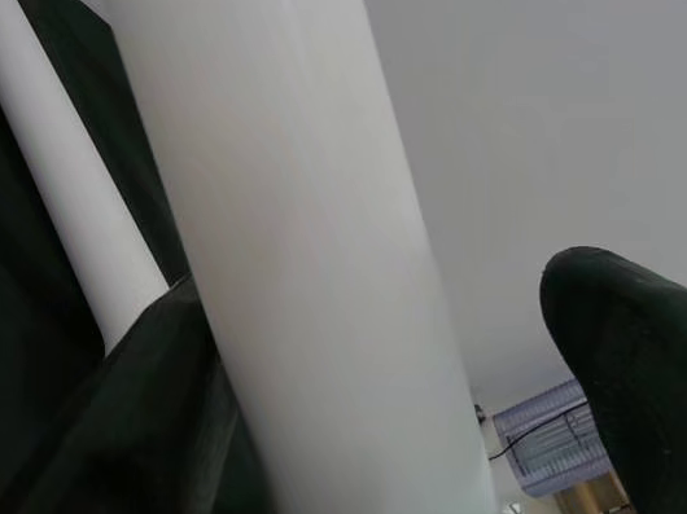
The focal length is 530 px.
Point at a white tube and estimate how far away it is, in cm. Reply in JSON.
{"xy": [240, 26], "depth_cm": 6.1}
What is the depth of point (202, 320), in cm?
6.9
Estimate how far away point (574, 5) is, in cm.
45.0
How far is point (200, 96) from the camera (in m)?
0.062
